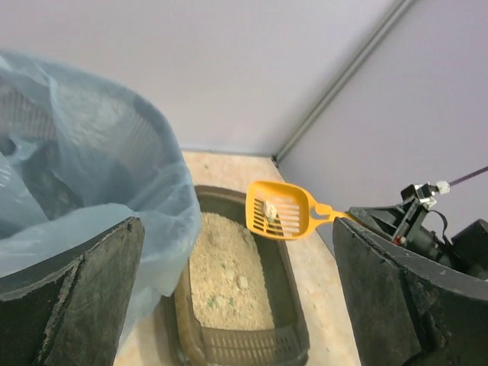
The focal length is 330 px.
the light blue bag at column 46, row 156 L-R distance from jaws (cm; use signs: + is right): -21.3
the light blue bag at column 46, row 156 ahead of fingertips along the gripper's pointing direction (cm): 17.7
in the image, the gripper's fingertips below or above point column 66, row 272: above
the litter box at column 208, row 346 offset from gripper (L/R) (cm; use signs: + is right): -4.1
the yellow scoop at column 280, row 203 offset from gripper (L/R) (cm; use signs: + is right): +7.1
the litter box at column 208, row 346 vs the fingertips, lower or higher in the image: lower
